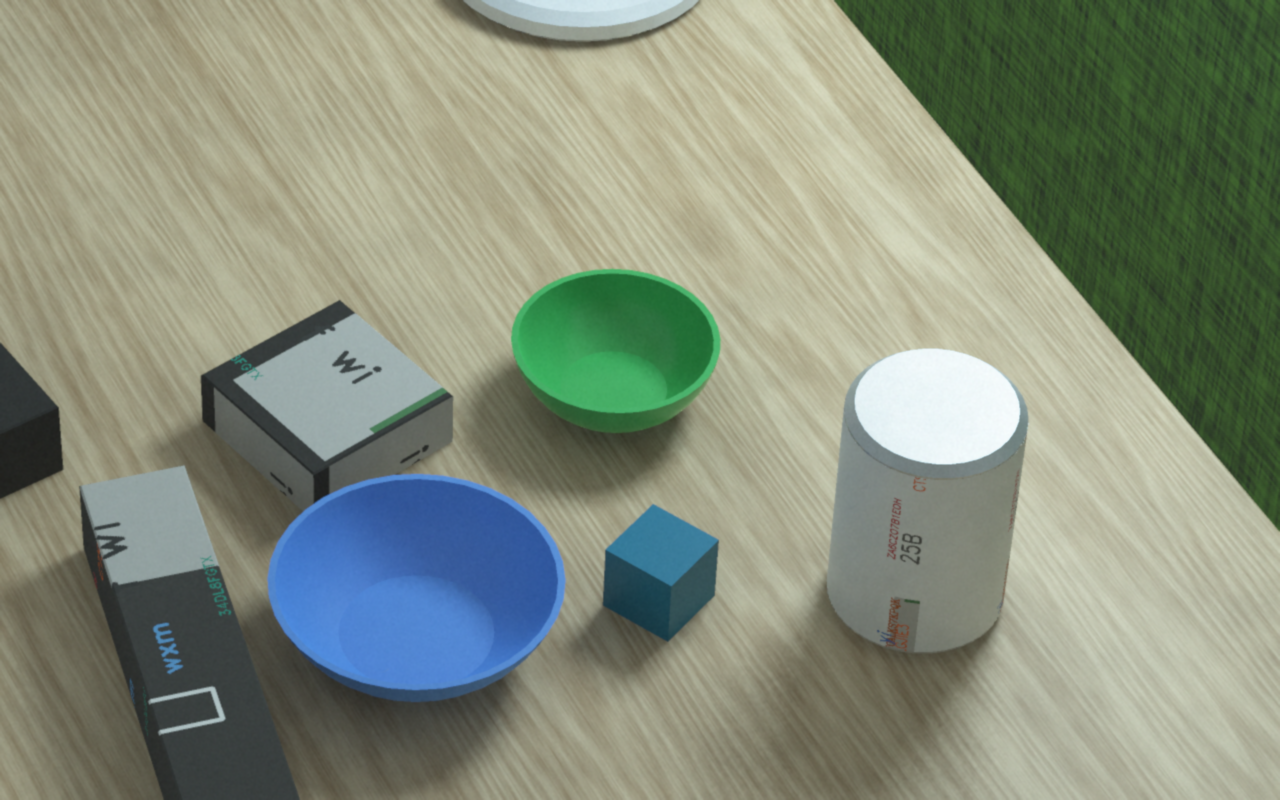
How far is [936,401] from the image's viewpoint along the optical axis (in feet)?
5.817

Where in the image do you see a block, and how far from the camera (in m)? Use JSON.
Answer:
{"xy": [660, 572], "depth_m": 1.805}

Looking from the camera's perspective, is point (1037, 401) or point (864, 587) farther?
point (1037, 401)

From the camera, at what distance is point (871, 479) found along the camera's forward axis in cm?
176.3

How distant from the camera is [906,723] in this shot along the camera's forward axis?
179.6 cm

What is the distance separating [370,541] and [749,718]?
176mm

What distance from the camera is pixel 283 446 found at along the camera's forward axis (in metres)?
1.856

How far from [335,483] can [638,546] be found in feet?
0.449

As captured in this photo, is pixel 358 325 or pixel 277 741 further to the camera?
pixel 358 325

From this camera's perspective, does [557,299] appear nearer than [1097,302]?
Yes

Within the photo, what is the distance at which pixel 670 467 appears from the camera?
1.896 m

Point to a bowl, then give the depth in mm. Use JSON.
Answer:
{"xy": [615, 348], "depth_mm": 1941}

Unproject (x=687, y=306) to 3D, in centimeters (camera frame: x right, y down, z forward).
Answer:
(2.1, -4.1, 192.7)

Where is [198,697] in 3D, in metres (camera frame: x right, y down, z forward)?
(-0.173, 0.117, 1.740)

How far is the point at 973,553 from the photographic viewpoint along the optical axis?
70.21 inches

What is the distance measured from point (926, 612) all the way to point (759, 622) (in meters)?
0.074

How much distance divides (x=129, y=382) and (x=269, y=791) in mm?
277

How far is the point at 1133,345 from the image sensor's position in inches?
91.84

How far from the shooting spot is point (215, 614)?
5.815ft
